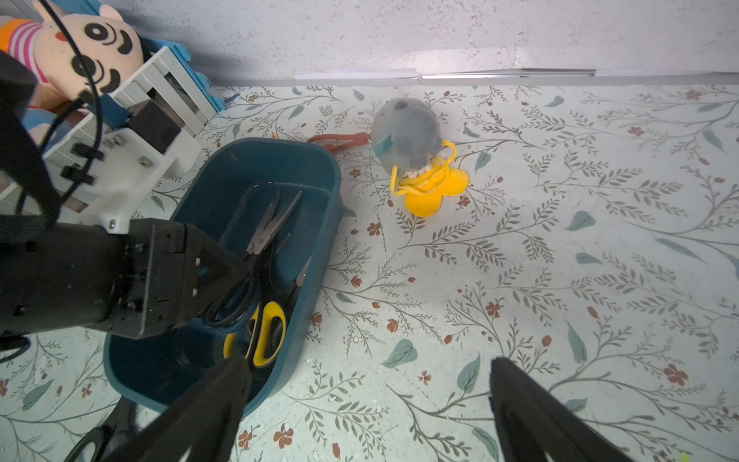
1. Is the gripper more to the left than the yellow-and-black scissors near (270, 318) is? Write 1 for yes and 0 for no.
0
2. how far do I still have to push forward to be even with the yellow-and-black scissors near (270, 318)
Still 13.3 cm.
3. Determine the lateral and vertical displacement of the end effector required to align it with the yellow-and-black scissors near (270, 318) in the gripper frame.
Shift 9.9 cm left and 10.8 cm down.
